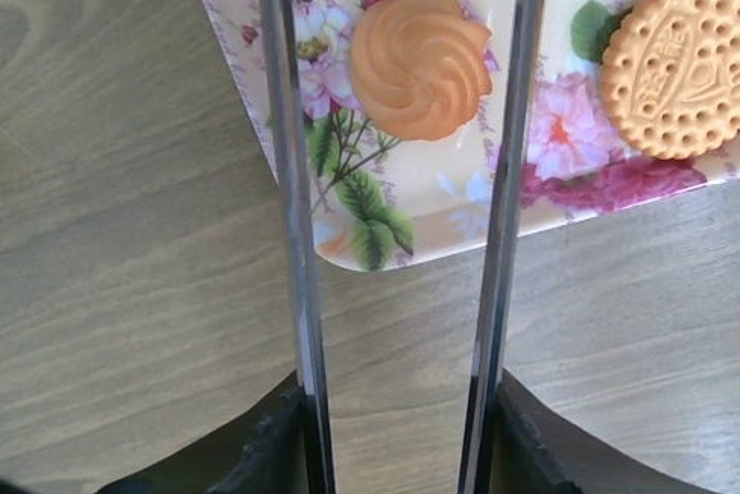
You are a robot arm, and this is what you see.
With respect to the gripper tips, the lateral displacement of the round biscuit is 0.081 metres right.
The side offset from the fingertips to the orange swirl cookie works out to 0.006 metres right.
The range from the camera to the orange swirl cookie is 0.165 metres.
